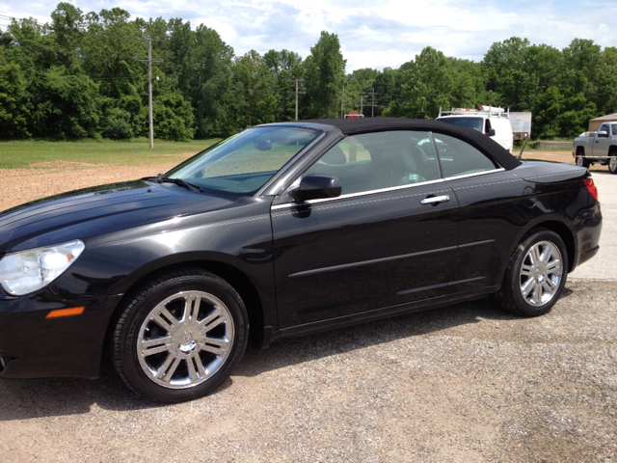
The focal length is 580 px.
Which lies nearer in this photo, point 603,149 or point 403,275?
point 403,275

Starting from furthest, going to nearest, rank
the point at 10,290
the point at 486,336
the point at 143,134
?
the point at 143,134, the point at 486,336, the point at 10,290

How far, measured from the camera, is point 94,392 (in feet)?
11.4

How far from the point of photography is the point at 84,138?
63438 mm

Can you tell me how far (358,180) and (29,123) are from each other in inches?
2479

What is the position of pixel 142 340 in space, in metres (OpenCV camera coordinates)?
(-0.91, 0.59, 3.17)

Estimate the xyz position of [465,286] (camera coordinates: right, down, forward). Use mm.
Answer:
(1170, 414, 4340)

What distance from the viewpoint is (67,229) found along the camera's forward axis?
10.4 ft

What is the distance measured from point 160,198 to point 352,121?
1.54 m

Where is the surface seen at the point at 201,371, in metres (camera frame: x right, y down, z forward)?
(-0.62, 0.81, 3.38)

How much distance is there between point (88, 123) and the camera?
64750mm

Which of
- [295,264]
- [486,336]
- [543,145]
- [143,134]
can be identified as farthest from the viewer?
[143,134]

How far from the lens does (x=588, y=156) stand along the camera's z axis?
835 inches

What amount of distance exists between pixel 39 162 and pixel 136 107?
163 ft

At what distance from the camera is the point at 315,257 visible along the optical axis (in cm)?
362

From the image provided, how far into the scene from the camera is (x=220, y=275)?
11.4ft

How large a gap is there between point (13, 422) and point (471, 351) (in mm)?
2900

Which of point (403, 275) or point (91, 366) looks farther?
point (403, 275)

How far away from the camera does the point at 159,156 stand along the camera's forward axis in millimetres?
35094

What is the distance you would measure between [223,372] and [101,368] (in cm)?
94

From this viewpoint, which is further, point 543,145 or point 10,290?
point 543,145

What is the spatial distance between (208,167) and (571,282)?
3809 millimetres

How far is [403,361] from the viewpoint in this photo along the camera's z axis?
3.92m
